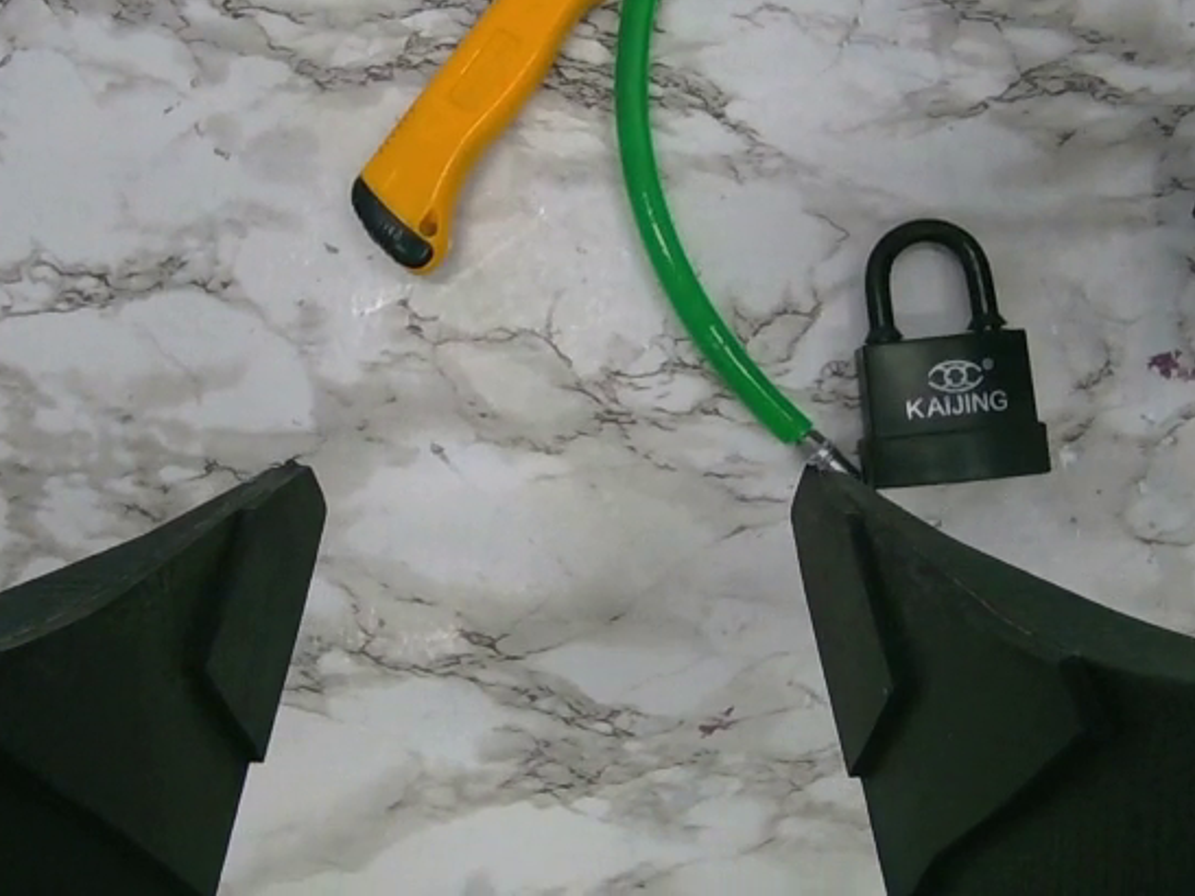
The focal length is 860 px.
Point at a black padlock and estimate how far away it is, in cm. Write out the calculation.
Pixel: (949, 403)
Endpoints: (937, 222), (957, 481)
Size in pixels = √((957 - 937)² + (481 - 222)²) = 260 px
Actual size ≈ 8.7 cm
Distance from the camera = focal length · actual size / size in pixels = 860 · 8.7 / 260 = 28.8 cm
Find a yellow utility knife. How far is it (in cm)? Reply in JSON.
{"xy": [479, 92], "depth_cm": 28.7}
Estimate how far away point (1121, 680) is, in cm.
6.0
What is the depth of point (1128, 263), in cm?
29.6
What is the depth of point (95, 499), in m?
0.312
